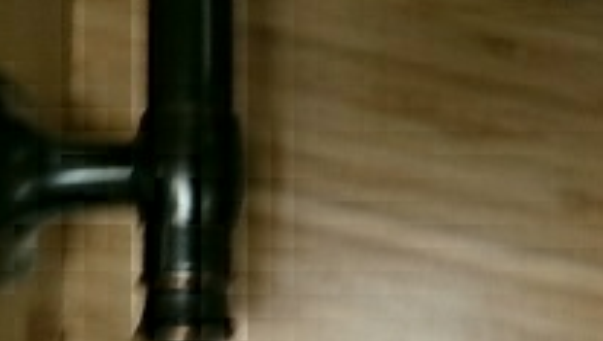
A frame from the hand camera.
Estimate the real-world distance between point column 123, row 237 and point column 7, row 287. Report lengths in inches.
2.0 inches.
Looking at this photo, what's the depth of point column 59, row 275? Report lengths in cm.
29.3 centimetres.
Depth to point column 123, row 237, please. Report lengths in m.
0.297 metres.
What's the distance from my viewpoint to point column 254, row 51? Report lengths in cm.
30.3 centimetres.
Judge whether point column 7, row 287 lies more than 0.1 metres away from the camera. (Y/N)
Y.
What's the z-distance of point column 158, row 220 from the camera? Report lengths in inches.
9.1 inches.
